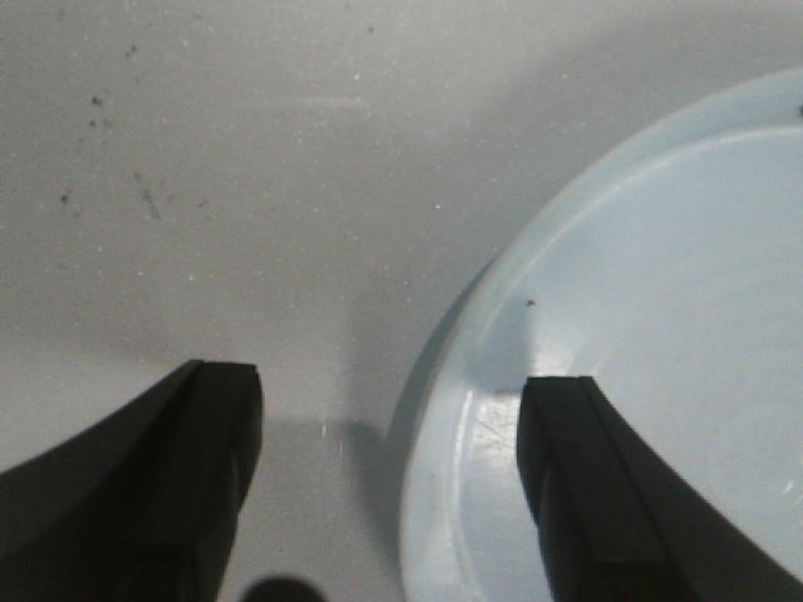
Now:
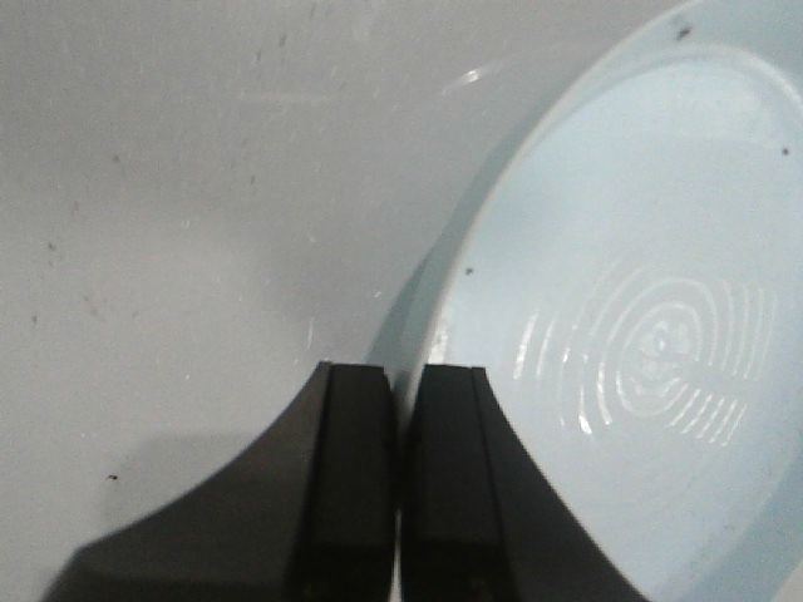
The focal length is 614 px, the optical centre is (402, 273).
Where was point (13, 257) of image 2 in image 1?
[56, 89]
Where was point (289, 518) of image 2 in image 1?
on the gripper
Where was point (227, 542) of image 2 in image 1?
on the gripper
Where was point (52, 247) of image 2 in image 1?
[111, 79]
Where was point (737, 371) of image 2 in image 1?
out of view
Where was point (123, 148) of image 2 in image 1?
out of view
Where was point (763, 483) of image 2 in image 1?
out of view
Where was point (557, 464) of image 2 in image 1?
out of view
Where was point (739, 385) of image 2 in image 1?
out of view
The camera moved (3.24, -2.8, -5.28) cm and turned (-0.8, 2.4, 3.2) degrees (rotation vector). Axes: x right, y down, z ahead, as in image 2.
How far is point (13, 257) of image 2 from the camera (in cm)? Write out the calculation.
In image 1: (56, 89)
Lens distortion: small
Corrected for the turn = (56, 89) rotated by (0.8, -2.4, -3.2) degrees = (9, 96)
Parallax in y = 96 − 257 = -161 px
Pixels from centre = 96 − 273 = -177 px
Depth = (focal length × move down − pixels from centre × move ahead) / parallax = (614 × (-2.8) − (-177) × (-5.28)) / (-161) = (-1719.2 − 934.56) / (-161) = -2653.76 / (-161) = 16.5 cm
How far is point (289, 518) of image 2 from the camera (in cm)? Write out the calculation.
In image 1: it moves with the camera, so can't triangulate
Depth by eye ≈ 7.1 cm
